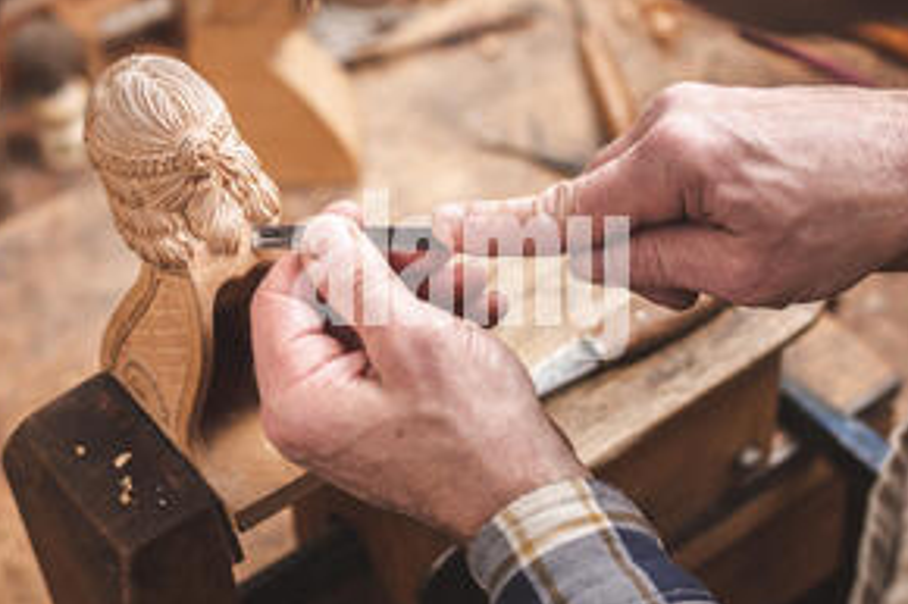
The camera's distance to the wood carving chisel located at [374, 233] comes out to 25.5 inches.
The carved wooden sculpture located at [173, 226] appears at a camera distance of 24.6 inches.
Of the point at [258, 76] and the point at [706, 195], the one with the larger depth is the point at [258, 76].
Measured point to point, the wood carving chisel located at [374, 233] and the carved wooden sculpture located at [173, 226] are 2.7 inches apart.
